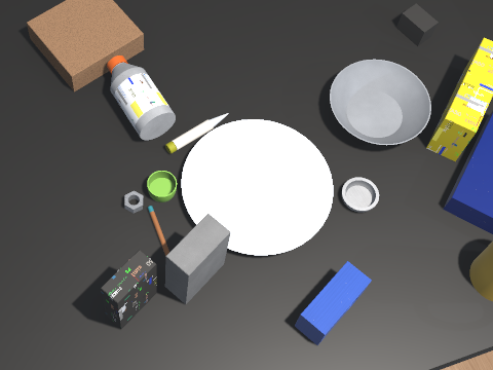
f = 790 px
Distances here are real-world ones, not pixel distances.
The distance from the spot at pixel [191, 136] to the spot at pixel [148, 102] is 8.3 cm.
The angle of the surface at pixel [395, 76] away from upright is 40 degrees.
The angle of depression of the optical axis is 63 degrees.
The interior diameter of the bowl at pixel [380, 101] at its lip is 14.6 cm.
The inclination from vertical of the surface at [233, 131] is 58 degrees.
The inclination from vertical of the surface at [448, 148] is 0 degrees.
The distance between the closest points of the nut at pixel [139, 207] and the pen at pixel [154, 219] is 0.7 cm.
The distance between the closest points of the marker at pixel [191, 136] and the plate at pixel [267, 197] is 0.9 cm.
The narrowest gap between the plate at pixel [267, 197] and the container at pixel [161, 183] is 0.6 cm.
